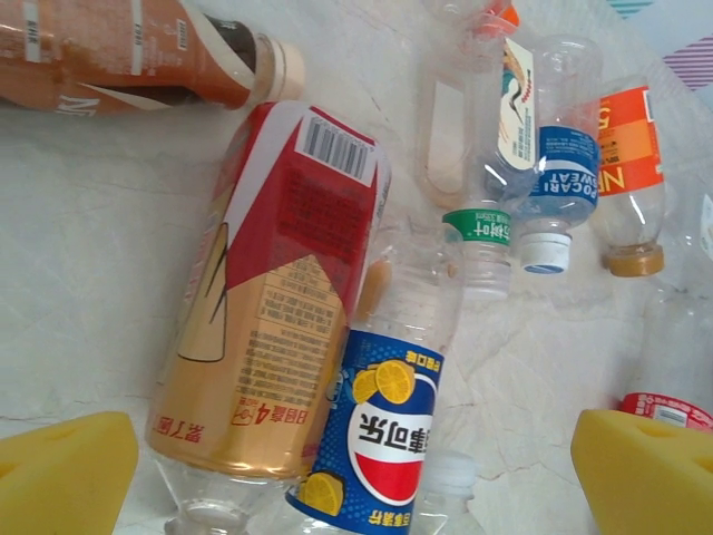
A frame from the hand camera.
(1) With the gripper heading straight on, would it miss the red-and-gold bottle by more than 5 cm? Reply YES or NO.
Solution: NO
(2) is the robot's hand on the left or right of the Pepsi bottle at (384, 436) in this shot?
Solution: left
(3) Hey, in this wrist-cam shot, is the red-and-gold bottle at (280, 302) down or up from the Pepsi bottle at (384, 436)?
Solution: up
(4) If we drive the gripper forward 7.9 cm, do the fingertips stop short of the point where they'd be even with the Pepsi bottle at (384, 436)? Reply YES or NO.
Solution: NO
